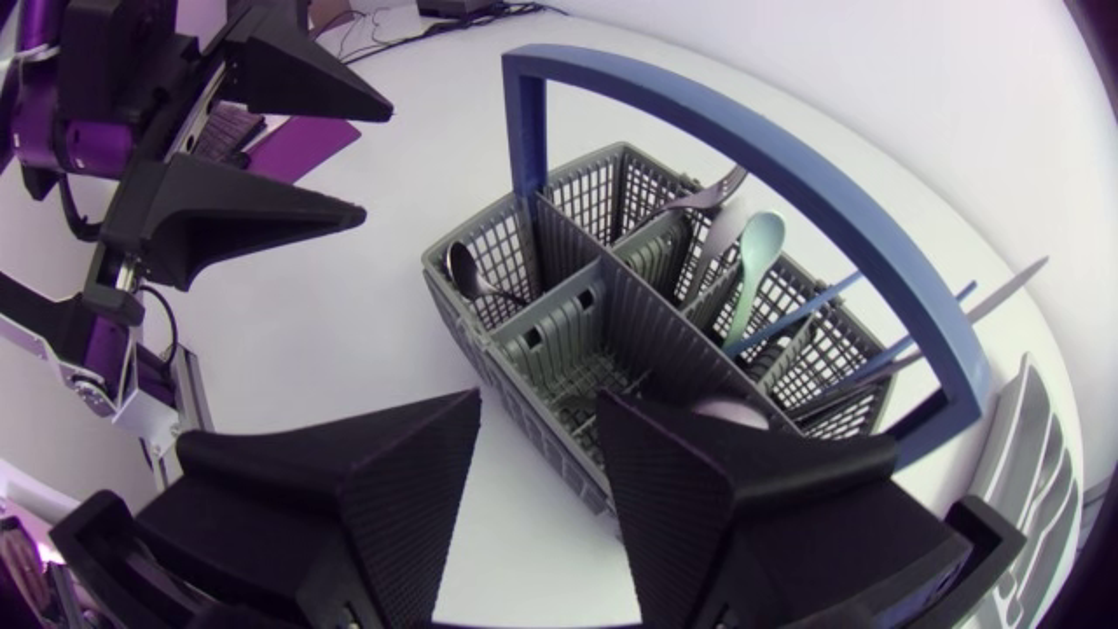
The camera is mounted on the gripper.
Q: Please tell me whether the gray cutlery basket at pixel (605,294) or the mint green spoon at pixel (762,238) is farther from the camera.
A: gray cutlery basket
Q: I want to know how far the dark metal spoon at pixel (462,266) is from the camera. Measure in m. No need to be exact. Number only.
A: 0.21
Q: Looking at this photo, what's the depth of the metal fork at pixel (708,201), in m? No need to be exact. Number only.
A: 0.19
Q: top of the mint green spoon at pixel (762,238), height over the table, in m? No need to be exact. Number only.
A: 0.14
